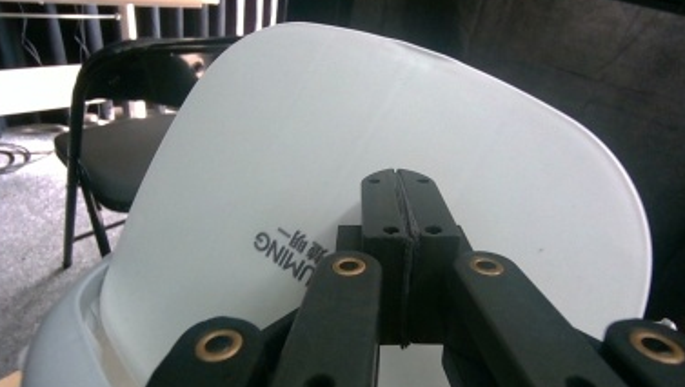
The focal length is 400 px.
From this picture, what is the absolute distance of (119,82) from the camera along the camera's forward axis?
0.741 meters

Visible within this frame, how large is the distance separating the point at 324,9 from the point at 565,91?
782 millimetres

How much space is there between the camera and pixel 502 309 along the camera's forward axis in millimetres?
60

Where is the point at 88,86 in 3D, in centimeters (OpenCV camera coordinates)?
(-44.7, -18.9, 70.7)

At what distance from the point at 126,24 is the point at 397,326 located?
6.201 ft

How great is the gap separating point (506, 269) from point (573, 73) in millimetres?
1186

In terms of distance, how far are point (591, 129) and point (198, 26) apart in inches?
73.76

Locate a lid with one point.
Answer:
[335,137]

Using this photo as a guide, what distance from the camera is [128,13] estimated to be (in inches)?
61.99

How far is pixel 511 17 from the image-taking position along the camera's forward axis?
3.547 feet

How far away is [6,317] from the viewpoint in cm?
108.5

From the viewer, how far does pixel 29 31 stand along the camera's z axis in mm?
1571

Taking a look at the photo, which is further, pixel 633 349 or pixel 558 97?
pixel 558 97

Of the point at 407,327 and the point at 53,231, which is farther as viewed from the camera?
the point at 53,231

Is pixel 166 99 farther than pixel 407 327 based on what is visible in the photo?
Yes

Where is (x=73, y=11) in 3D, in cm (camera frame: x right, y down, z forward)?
(-107.1, -72.5, 160.2)

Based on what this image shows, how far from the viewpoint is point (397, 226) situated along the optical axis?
0.082 metres

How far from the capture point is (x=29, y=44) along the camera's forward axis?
1591mm
